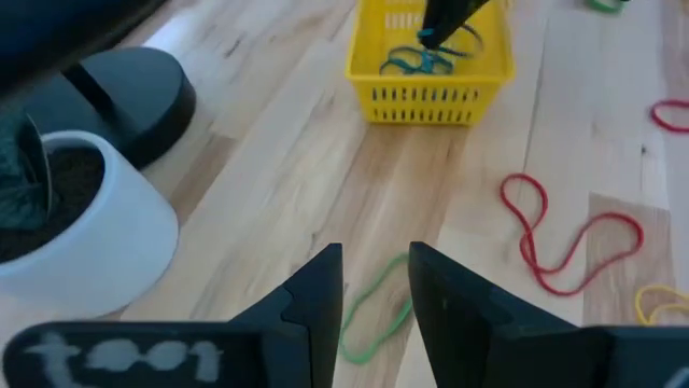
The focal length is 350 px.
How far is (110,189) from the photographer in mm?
189

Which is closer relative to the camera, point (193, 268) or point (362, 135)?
point (193, 268)

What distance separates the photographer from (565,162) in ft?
0.83

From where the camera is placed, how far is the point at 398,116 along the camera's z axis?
0.28 m

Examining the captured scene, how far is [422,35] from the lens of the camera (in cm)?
24.9

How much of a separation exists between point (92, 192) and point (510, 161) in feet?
0.89

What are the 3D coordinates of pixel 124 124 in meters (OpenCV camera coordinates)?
(-0.181, -0.060, 0.281)

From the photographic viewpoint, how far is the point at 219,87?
0.34 metres

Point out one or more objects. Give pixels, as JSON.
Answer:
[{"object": "green band", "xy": [371, 314]}]

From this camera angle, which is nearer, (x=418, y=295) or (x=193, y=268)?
(x=418, y=295)

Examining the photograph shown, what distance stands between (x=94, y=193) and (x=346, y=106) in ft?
0.65

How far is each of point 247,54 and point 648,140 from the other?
1.184ft

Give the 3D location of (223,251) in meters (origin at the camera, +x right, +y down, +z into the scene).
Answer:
(-0.085, 0.037, 0.240)

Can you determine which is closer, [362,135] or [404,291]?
[404,291]

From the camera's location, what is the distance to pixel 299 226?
245 mm

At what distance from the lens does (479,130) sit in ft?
0.91

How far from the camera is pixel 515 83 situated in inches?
11.83

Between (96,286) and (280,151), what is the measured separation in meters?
0.15
